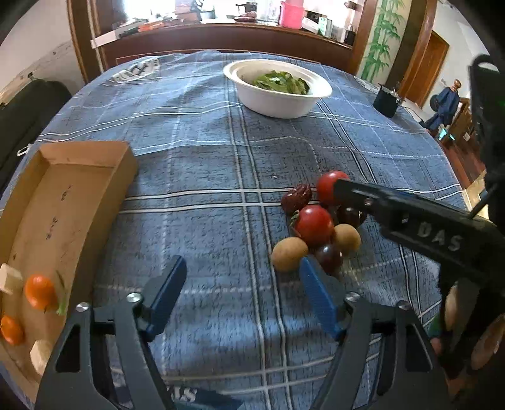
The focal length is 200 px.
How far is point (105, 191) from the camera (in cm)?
12.7
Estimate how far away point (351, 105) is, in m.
0.300
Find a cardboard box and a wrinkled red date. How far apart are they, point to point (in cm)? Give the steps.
Cardboard box: pixel (79, 196), depth: about 16.0 cm
Wrinkled red date: pixel (297, 197), depth: about 15.8 cm
Difference in the image plane: about 22.6 cm
Depth difference = 16.0 - 15.8 = 0.2 cm
Straight-line distance = sqrt(difference in the image plane^2 + depth difference^2) = sqrt(22.6^2 + 0.2^2) = 22.6 cm
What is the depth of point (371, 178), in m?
0.201
